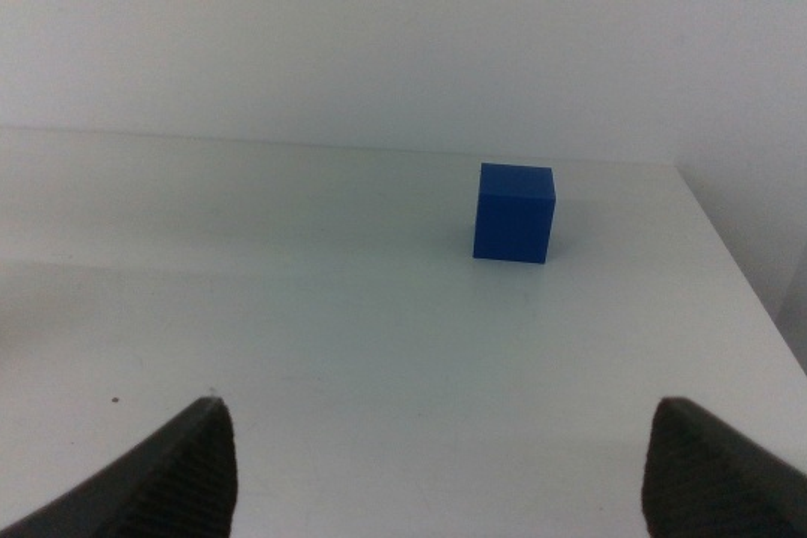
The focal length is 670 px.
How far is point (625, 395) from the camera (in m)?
0.367
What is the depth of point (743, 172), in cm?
63.5
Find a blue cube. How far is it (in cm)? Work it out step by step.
Location: (516, 187)
Edges: (511, 260), (519, 167)
Size in pixels = sqrt((519 - 511)**2 + (260 - 167)**2) = 93 px
Physical size ~ 6.6 cm
Depth = focal length * physical size / size in pixels = 670 * 6.6 / 93 = 47.5 cm
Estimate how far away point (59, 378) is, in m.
0.359
